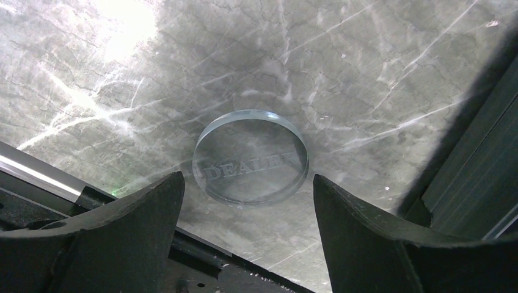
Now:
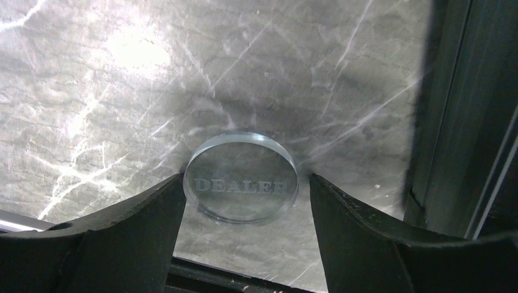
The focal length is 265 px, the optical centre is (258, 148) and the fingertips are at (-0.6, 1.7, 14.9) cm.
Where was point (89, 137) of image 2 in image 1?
[128, 68]
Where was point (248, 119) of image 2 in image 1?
[306, 95]
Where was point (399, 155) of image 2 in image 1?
[417, 164]
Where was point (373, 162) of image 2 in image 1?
[394, 165]
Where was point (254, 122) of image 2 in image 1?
[310, 100]
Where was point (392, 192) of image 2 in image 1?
[396, 196]
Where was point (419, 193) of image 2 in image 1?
[429, 202]
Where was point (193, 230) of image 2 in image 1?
[198, 197]
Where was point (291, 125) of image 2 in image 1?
[342, 112]
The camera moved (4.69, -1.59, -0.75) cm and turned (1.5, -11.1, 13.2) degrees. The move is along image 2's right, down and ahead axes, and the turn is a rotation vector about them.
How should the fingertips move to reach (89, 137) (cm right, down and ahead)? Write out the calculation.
In image 1: (128, 68)
Lens distortion: small
Without the rotation = (128, 68) rotated by (-1.5, 11.1, -13.2) degrees = (175, 105)
Parallax in x = 175 - 89 = 86 px
Pixels from centre = 175 - 258 = -83 px
Depth = (focal length · move right - pixels from centre · move ahead) / parallax = (265 · 4.69 - (-83) · (-0.75)) / 86 = (1242.85 - 62.25) / 86 = 1180.6 / 86 = 13.7 cm
Right of the camera = (x - centre x) · depth / focal length = (89 - 258) · 13.7 / 265 = -8.7 cm
Down from the camera = (y - centre y) · depth / focal length = (137 - 148) · 13.7 / 265 = -0.6 cm
From the fingertips = (right, down, depth) - fingertips = (-8.7, -0.6, 13.7) - (-0.6, 1.7, 14.9) = (-8.1, -2.3, -1.2) cm
Between the fingers? no
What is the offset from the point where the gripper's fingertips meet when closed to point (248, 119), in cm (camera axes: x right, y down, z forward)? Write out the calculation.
In image 1: (306, 95)
Lens distortion: small
Without the rotation = (306, 95) rotated by (-1.5, 11.1, -13.2) degrees = (347, 84)
Parallax in x = 347 - 248 = 99 px
Pixels from centre = 347 - 258 = 89 px
Depth = (focal length · move right - pixels from centre · move ahead) / parallax = (265 · 4.69 - 89 · (-0.75)) / 99 = (1242.85 - (-66.75)) / 99 = 1309.6 / 99 = 13.2 cm
Right of the camera = (x - centre x) · depth / focal length = (248 - 258) · 13.2 / 265 = -0.5 cm
Down from the camera = (y - centre y) · depth / focal length = (119 - 148) · 13.2 / 265 = -1.4 cm
From the fingertips = (right, down, depth) - fingertips = (-0.5, -1.4, 13.2) - (-0.6, 1.7, 14.9) = (0.1, -3.1, -1.7) cm
Between the fingers? no
